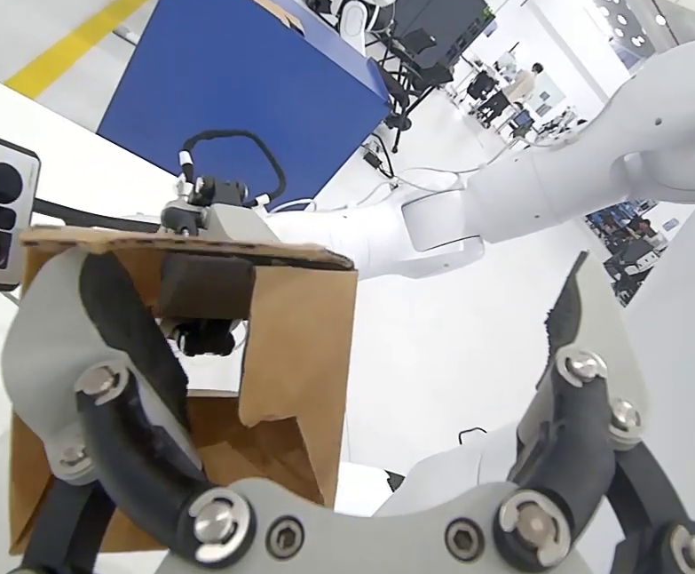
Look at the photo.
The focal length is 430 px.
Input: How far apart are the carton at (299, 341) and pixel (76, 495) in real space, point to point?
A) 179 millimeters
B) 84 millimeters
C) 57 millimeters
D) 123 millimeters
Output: C)
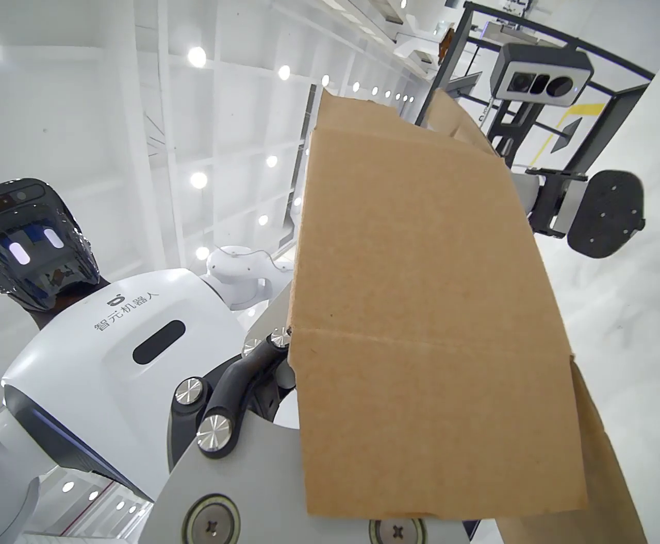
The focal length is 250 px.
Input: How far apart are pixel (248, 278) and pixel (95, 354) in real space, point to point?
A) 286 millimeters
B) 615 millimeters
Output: A)
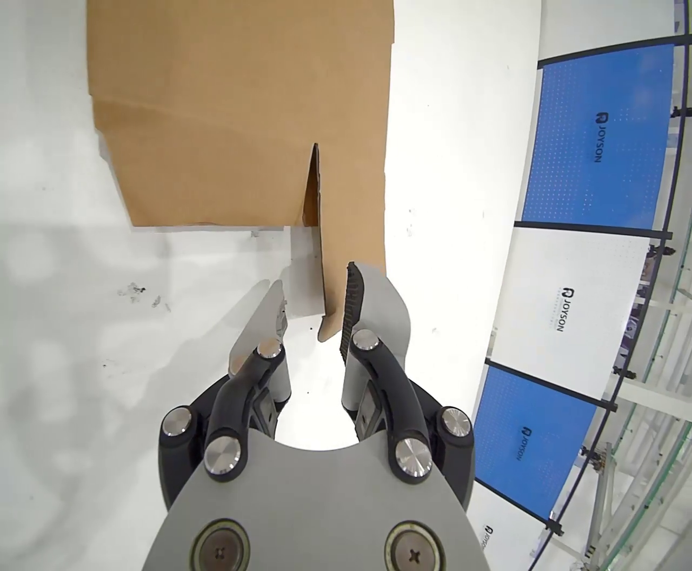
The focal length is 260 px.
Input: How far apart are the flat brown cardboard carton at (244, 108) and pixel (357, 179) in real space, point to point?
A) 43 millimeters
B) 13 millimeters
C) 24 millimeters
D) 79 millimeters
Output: D)
